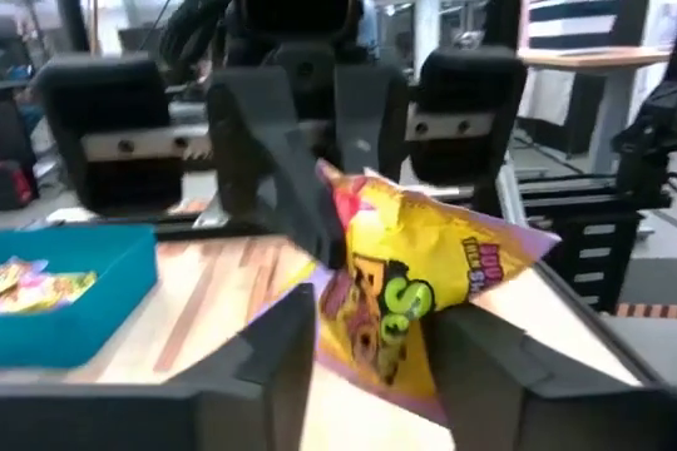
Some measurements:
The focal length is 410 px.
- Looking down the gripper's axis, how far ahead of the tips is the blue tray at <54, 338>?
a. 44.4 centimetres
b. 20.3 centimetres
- b
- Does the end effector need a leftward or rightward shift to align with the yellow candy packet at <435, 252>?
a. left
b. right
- b
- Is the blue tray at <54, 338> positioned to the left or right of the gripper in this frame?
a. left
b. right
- a
